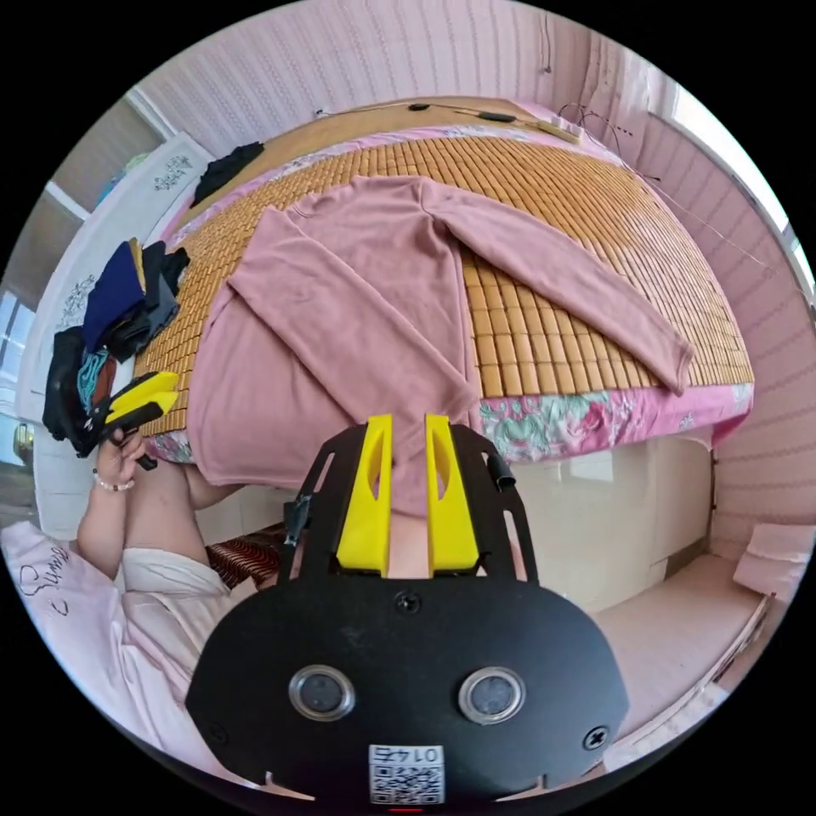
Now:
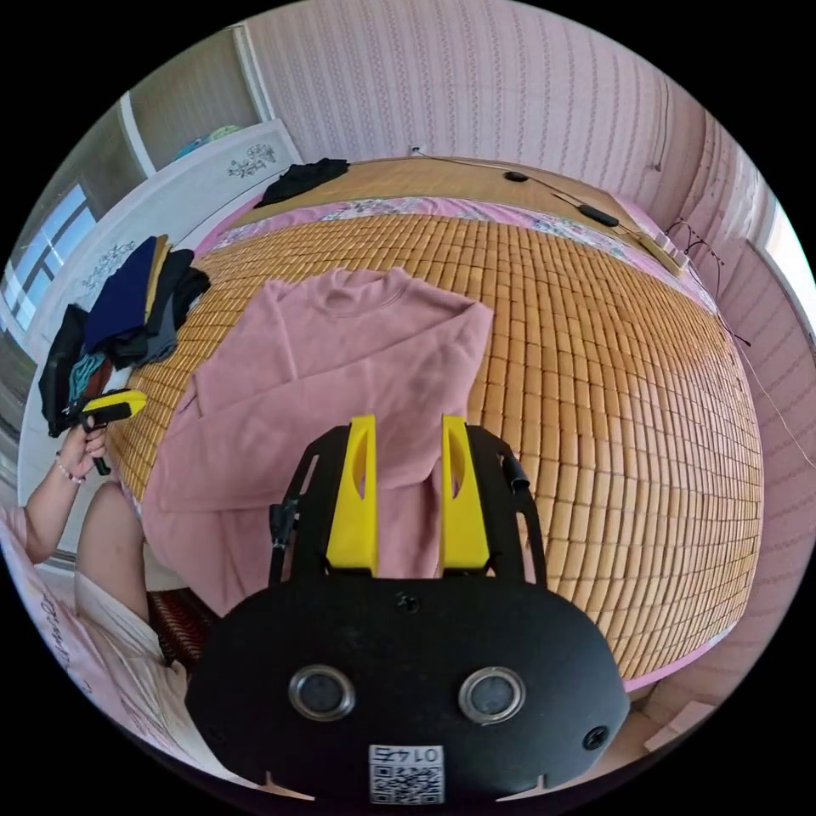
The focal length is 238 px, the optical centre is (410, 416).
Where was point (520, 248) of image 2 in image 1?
[438, 149]
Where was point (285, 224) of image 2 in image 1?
[235, 199]
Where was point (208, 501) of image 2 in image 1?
[263, 351]
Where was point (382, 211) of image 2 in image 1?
[319, 158]
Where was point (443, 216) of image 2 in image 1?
[371, 146]
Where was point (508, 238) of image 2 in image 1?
[427, 147]
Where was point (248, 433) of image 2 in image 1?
[286, 290]
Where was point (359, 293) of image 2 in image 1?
[337, 195]
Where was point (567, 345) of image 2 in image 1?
[488, 186]
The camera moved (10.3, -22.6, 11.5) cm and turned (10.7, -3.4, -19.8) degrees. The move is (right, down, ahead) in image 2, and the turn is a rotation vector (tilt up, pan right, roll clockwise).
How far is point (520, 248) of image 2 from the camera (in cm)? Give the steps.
In image 1: (438, 149)
Lens distortion: too large to triangulate
Depth by eye ≈ 40.5 cm
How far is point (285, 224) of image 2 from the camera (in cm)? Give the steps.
In image 1: (235, 199)
Lens distortion: too large to triangulate
Depth by eye ≈ 60.1 cm
